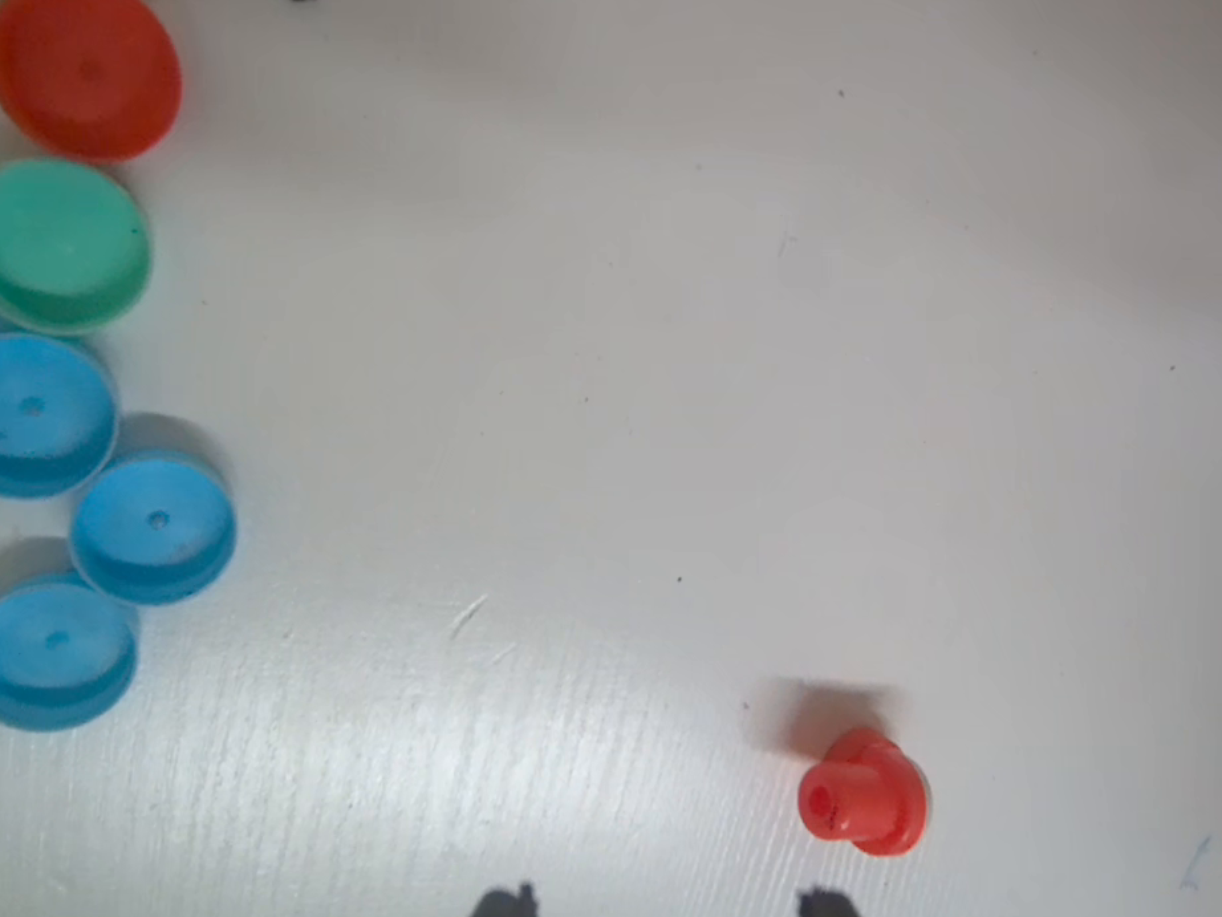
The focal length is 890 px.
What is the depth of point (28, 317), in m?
0.144
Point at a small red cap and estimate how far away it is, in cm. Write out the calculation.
Pixel: (82, 69)
Edge pixels: (20, 129), (145, 4)
Apparent size = √((145 - 20)² + (129 - 4)²) = 177 px
Real size ≈ 2.7 cm
Depth = focal length × real size / apparent size = 890 × 2.7 / 177 = 13.6 cm
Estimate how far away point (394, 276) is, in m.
0.172
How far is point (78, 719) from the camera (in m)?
0.159
